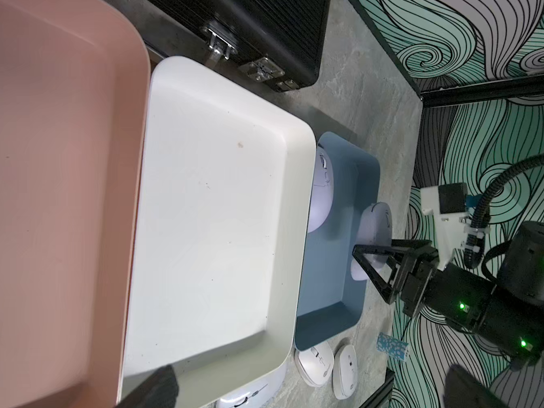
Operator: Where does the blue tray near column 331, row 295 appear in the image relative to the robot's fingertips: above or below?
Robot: above
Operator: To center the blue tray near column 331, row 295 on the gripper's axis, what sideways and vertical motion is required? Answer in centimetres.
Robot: 3.9 right, 23.2 down
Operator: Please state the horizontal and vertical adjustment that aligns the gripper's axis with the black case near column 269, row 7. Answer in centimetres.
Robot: 3.2 left, 13.4 up
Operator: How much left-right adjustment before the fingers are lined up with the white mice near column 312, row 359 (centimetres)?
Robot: 0.5 right
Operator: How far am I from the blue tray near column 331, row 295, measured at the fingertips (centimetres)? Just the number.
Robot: 38.3
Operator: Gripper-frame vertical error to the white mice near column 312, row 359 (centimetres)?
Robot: 27.0 down
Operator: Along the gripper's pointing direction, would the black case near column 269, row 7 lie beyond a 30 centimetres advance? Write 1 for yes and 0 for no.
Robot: 0
